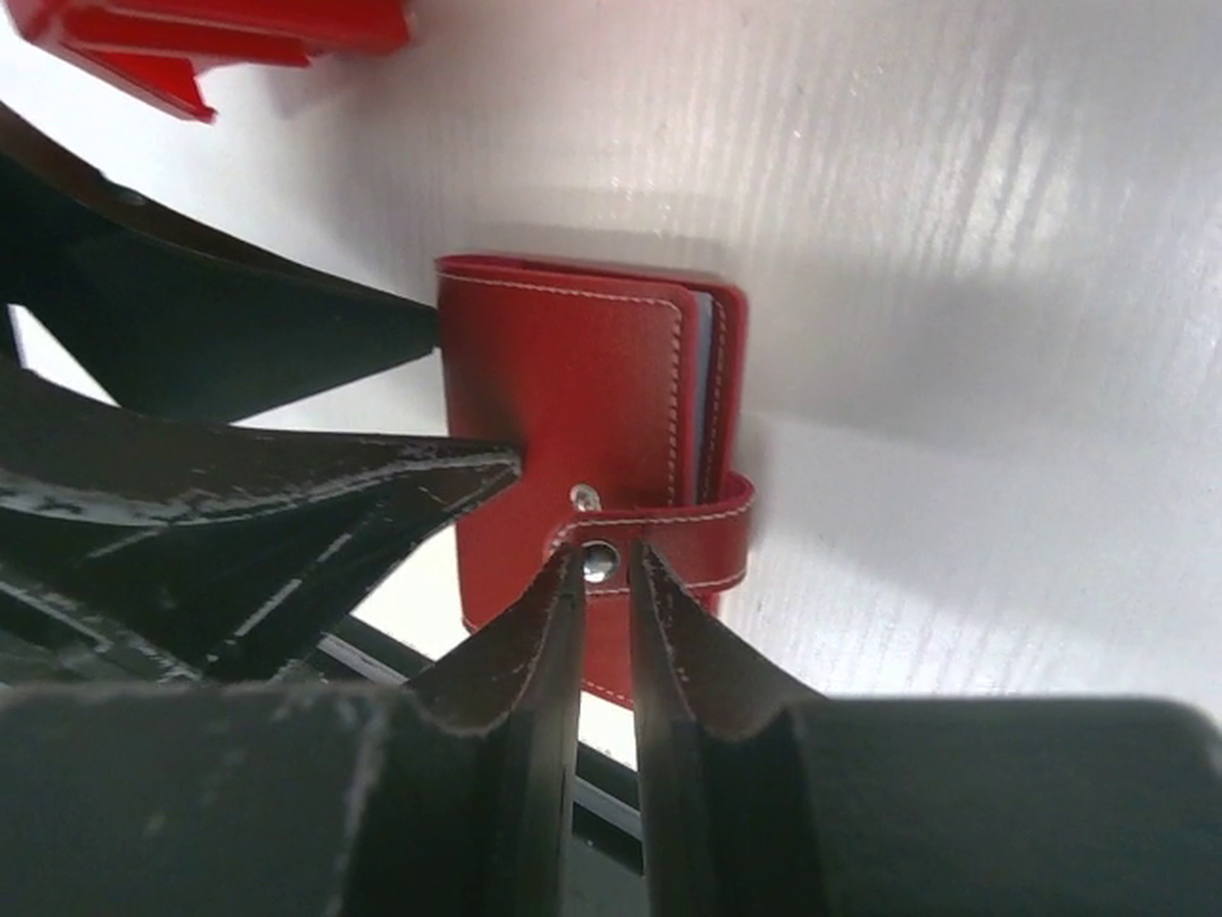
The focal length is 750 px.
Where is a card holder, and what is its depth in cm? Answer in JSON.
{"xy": [604, 371], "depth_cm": 17.0}
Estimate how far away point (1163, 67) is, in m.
0.109
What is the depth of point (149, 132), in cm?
24.6
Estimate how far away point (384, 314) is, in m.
0.193
